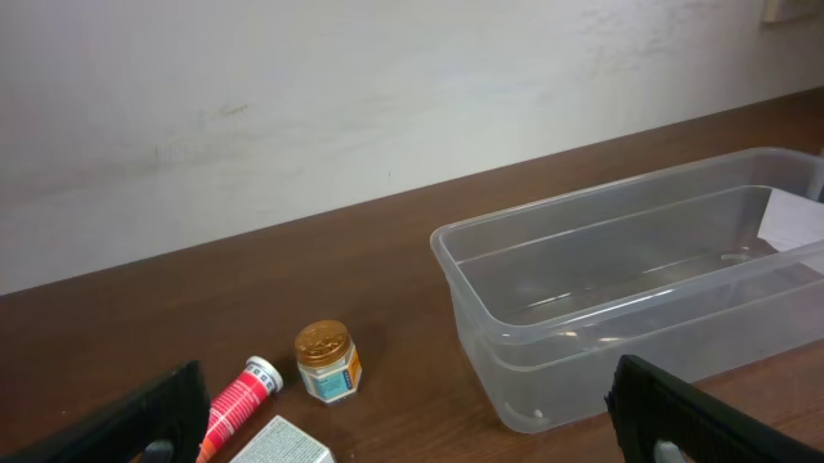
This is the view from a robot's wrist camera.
Which sideways direction, as seen in the image, moves the gripper toward the jar?
Answer: Left.
What should the robot do to move the red tube near column 259, row 381 to where the jar near column 325, row 346 is? Give the distances along the camera's left/right, up/down and forward/back. I need it in mm.
Answer: 52 millimetres to the right, 30 millimetres up and 13 millimetres back.
